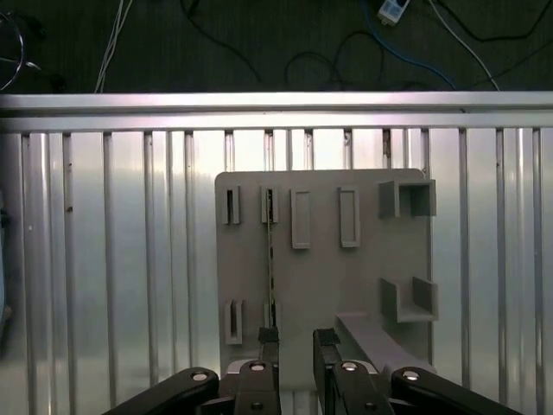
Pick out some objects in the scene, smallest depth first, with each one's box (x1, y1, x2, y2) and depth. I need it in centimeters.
gray plastic fixture board: [215, 169, 437, 390]; 33.4 cm
black cable: [0, 11, 25, 91]; 108.0 cm
black cable: [8, 11, 47, 41]; 112.8 cm
black cable: [0, 56, 67, 93]; 113.0 cm
black cable: [283, 50, 343, 86]; 116.2 cm
black cable: [320, 77, 375, 92]; 116.3 cm
black cable: [383, 80, 437, 92]; 117.4 cm

